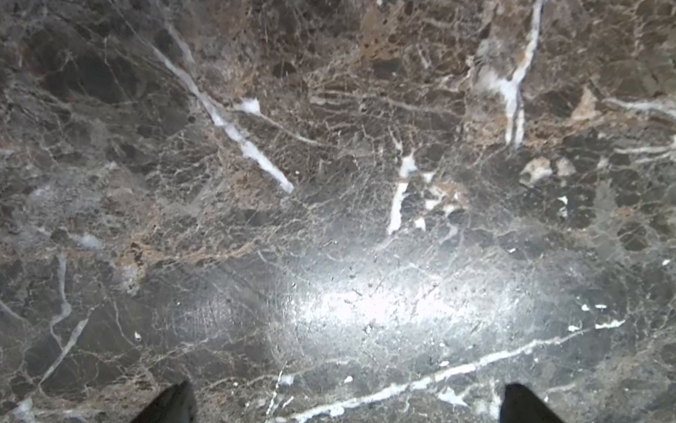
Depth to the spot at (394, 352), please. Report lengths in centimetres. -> Looking through the camera, the spot at (394, 352) is about 21.7 cm away.
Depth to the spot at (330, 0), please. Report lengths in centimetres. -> Looking through the camera, the spot at (330, 0) is about 16.0 cm away.
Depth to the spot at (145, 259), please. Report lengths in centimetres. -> Looking through the camera, the spot at (145, 259) is about 18.9 cm away.
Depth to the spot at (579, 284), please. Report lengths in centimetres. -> Looking through the camera, the spot at (579, 284) is about 21.3 cm away.
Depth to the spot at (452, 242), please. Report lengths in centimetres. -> Looking through the camera, the spot at (452, 242) is about 20.0 cm away.
